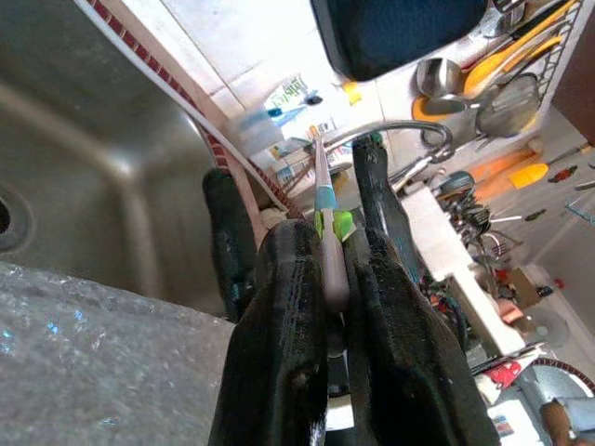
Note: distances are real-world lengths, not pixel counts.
distance the point at <136, 224> to the point at <328, 224> = 47.0 centimetres
the point at <324, 89> z-depth = 53.7 centimetres
the point at <328, 224> z-depth = 10.7 centimetres
the point at <166, 136> depth (from camera) = 51.2 centimetres
greater camera distance (the point at <136, 224>, the point at <284, 136>) = the point at <284, 136>
depth reading for the point at <308, 160> = 81.7 centimetres
the point at <168, 102> camera range = 48.0 centimetres
